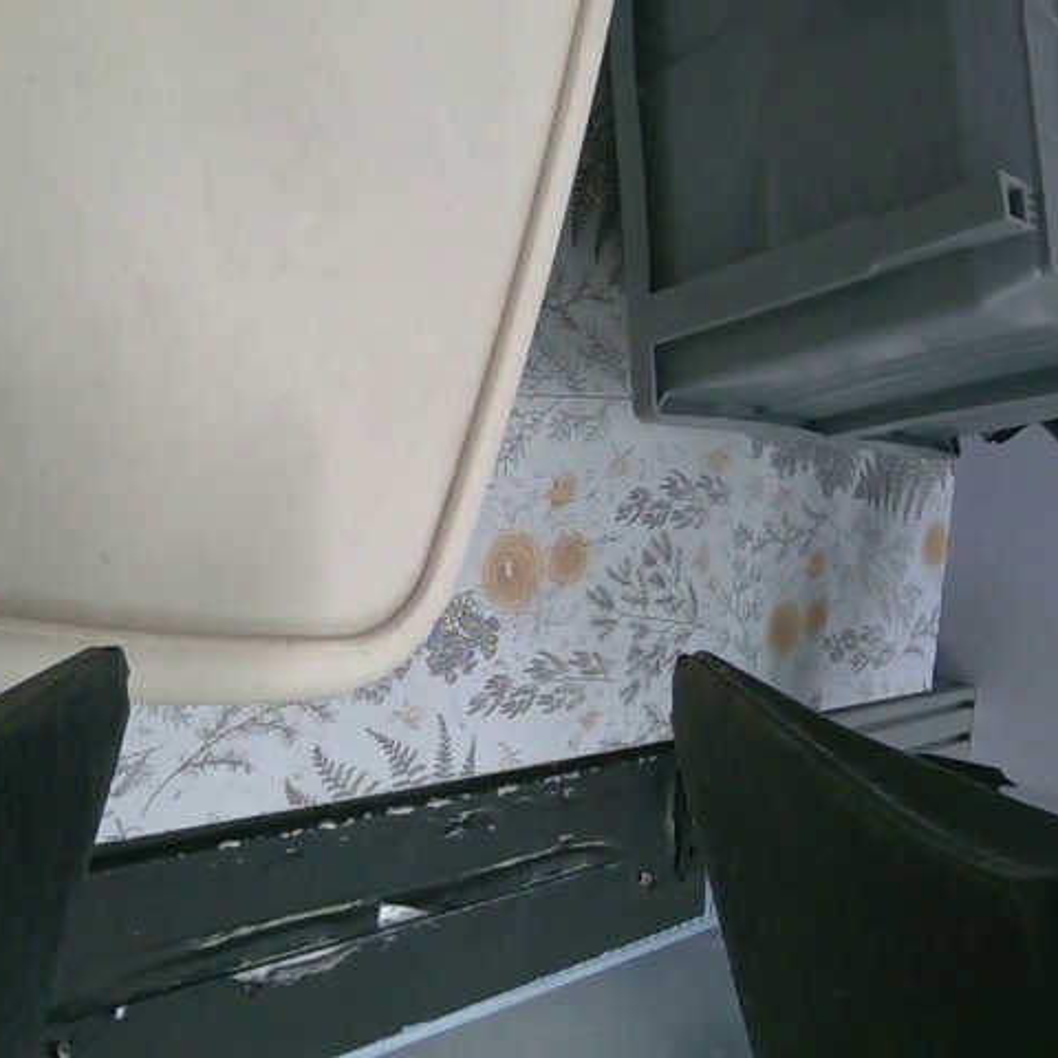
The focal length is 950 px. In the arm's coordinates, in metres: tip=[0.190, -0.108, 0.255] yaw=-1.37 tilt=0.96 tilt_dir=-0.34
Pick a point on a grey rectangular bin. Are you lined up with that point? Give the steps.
Grey rectangular bin: pixel (926, 175)
Where the gripper would land if it went straight down: (240, 608)
Gap right in the picture ≈ 0.270 m
Gap up in the picture ≈ 0.134 m
Picture right, in the arm's axes = (cos(yaw), sin(yaw)) = (cos(-1.37), sin(-1.37)) = (0.199, -0.980)
Picture up, in the arm's axes = (-sin(yaw), cos(yaw)) = (0.980, 0.199)
Move = gap right × picture right + gap up × picture up = 0.270 × (0.199, -0.980) + 0.134 × (0.980, 0.199) = (0.185, -0.238) m
Goal = tip + move = (0.190, -0.108) + (0.185, -0.238) = (0.375, -0.346) m
Length of the move = √(0.185² + (-0.238)²) = 0.301 m
Lined up (within 0.02 m)? 0.301 ≥ 0.02, so no
